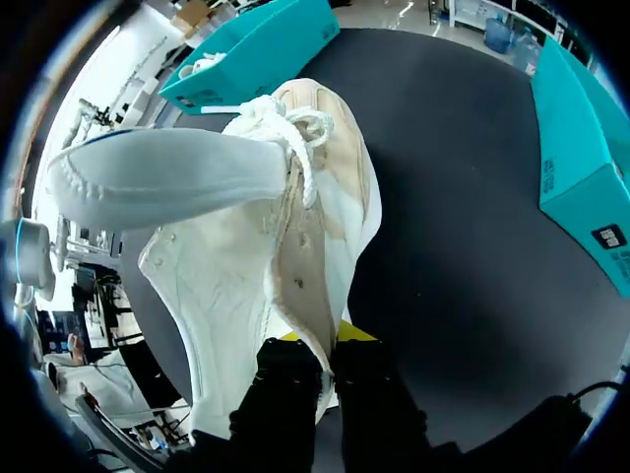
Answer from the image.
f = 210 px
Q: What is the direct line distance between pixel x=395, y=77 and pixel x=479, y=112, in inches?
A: 5.5
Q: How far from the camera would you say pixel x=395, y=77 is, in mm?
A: 232
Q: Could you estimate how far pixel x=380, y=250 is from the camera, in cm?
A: 21.3
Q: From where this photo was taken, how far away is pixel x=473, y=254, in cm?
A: 17.9
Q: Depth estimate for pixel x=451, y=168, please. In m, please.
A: 0.196
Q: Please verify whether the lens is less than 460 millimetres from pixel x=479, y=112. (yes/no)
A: yes
